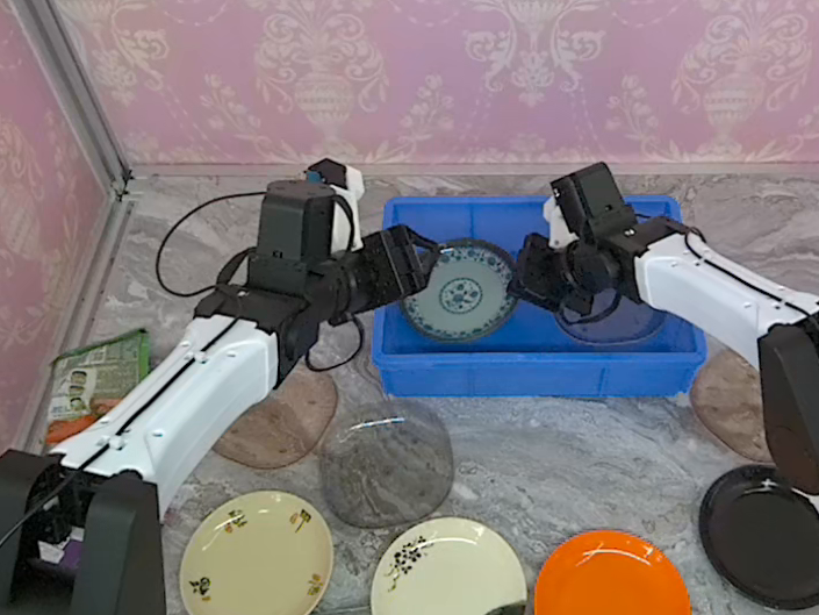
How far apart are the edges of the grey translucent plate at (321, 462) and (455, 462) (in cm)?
14.8
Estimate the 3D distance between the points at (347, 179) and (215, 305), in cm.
21.7
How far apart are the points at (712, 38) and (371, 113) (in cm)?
46.6
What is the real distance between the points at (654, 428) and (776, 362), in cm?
38.5
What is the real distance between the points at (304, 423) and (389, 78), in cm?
46.6
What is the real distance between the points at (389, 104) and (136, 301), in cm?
42.0
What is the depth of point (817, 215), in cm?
118.9
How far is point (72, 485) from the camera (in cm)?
48.6
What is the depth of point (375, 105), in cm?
119.1
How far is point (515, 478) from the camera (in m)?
0.943
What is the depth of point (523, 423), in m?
0.985
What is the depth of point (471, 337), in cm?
101.5
